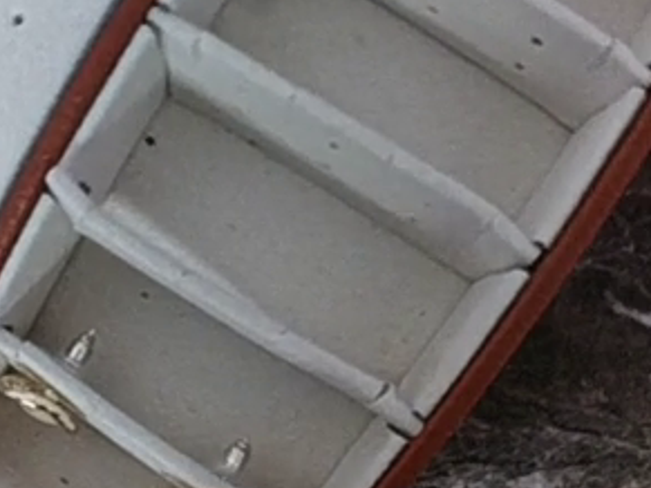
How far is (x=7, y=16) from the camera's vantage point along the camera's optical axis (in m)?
0.09

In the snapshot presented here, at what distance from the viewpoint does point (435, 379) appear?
90mm

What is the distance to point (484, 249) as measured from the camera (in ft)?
0.30

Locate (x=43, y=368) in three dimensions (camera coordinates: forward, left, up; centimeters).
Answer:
(9.8, 3.8, -1.7)

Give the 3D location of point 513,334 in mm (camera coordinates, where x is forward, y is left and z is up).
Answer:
(87, -22, -11)

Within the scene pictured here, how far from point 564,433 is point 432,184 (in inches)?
1.95

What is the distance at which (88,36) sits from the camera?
8.8cm

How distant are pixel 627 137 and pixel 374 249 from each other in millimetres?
41

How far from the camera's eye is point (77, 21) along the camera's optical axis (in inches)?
3.46

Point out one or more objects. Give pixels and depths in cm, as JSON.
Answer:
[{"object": "cream-lined compartment tray", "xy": [564, 242], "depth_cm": 8.4}]

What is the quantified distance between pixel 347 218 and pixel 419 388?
0.093ft

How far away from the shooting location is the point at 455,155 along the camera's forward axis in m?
0.11

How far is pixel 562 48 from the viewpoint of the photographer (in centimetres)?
8.6

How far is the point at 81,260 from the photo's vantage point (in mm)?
117

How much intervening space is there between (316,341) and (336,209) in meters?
0.02
